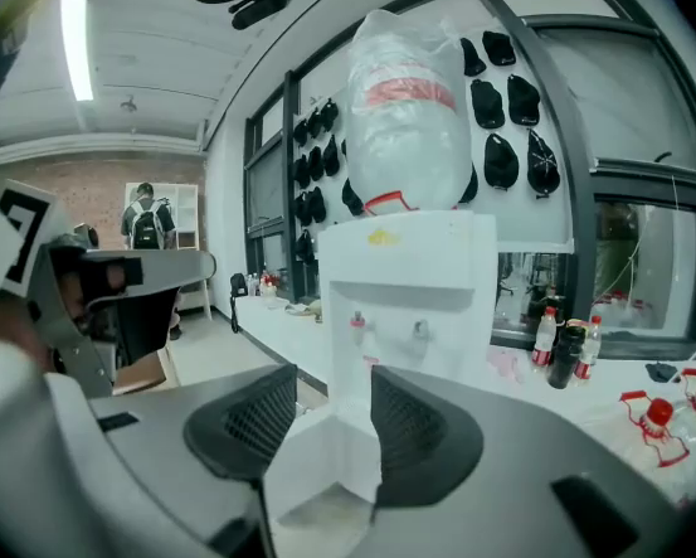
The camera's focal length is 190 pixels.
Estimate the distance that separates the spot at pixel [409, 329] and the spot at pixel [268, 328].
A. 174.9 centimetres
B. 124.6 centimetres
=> B. 124.6 centimetres
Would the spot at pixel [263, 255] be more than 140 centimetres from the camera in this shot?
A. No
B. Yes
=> B. Yes
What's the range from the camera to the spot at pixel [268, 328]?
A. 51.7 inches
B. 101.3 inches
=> A. 51.7 inches
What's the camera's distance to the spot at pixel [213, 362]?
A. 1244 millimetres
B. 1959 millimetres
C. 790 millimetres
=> A. 1244 millimetres
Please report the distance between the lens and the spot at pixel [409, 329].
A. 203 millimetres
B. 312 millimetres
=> B. 312 millimetres
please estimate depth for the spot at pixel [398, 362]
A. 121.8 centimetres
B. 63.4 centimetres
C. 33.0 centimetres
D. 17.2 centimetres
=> C. 33.0 centimetres
